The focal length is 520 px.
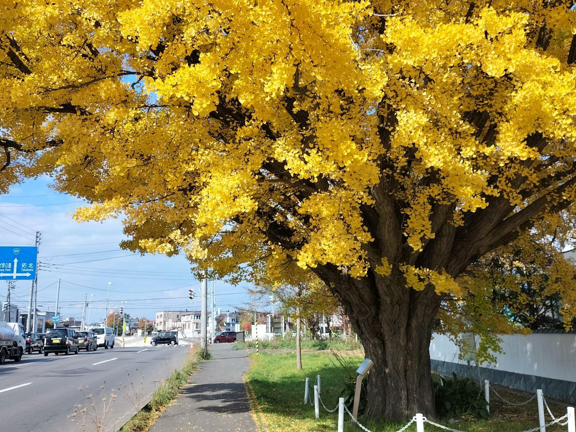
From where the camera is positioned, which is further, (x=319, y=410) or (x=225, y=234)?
(x=319, y=410)

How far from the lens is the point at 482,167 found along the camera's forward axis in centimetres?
689

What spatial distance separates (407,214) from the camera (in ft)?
23.7

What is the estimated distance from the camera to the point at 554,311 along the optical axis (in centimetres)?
1571

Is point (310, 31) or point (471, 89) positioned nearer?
point (310, 31)

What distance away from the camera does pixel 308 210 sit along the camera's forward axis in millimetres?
6200

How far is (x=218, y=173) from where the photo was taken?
5955 mm

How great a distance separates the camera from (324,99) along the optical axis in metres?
5.96

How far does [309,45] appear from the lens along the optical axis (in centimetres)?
527

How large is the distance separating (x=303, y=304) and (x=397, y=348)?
4.06m

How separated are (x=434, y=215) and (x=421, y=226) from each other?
1.29m

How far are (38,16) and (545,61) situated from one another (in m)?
6.17

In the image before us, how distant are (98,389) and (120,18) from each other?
1163cm

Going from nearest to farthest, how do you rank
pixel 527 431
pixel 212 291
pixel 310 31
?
pixel 310 31
pixel 527 431
pixel 212 291

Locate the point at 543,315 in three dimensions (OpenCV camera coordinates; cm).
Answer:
(781, 305, 1585)

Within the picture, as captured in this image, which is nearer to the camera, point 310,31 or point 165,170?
point 310,31

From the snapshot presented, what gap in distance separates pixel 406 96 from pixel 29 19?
5.18 meters

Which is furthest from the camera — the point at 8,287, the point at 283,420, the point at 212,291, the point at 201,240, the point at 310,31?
the point at 212,291

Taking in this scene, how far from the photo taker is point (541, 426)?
25.8 ft

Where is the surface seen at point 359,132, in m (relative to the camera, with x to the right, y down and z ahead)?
(0.82, -0.95, 5.91)

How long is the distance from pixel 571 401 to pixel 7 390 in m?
14.1

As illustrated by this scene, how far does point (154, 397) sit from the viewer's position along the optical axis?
1143 cm

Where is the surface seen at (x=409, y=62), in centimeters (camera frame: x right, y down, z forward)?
(129, -164, 551)
